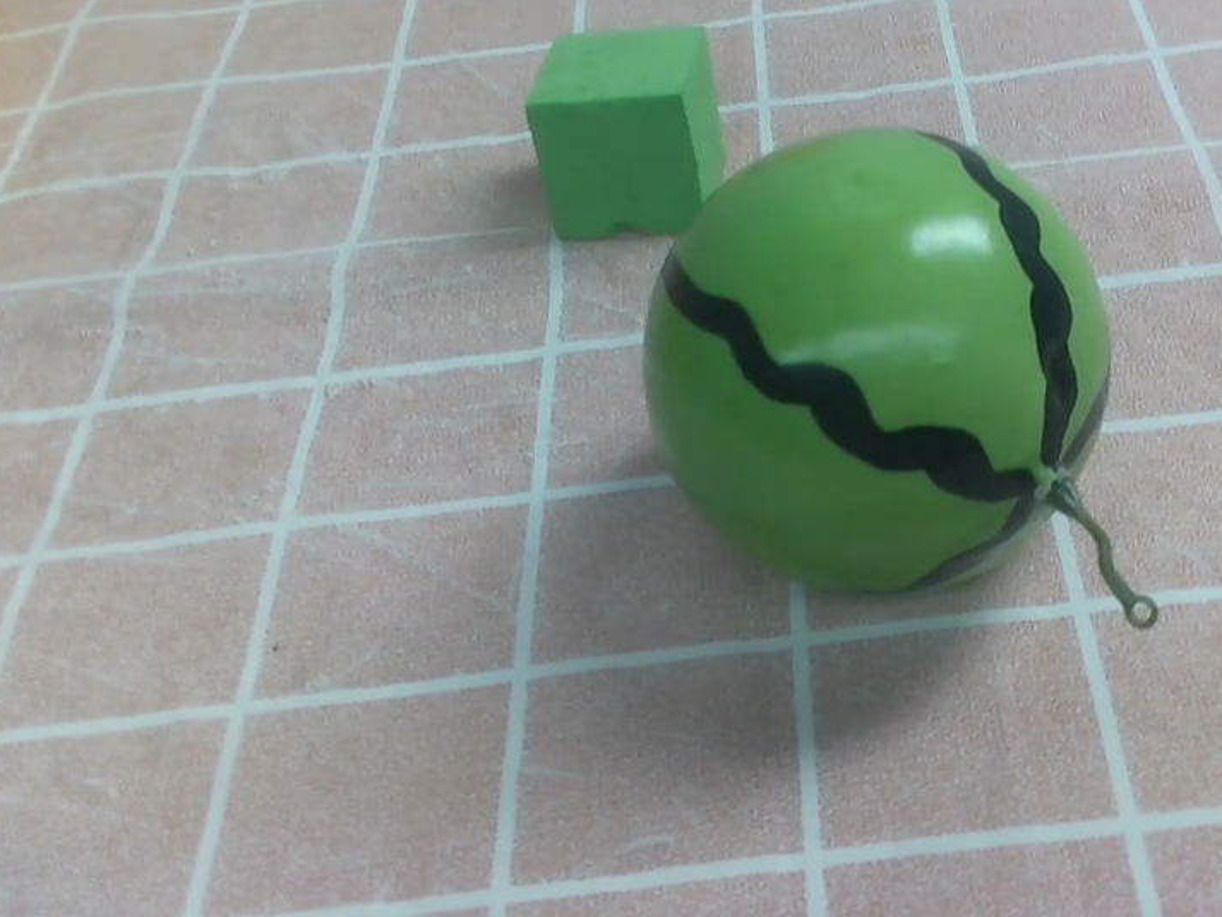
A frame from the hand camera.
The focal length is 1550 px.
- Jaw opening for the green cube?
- It's about 4.1 centimetres across.
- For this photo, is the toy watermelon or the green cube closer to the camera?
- The toy watermelon is nearer.
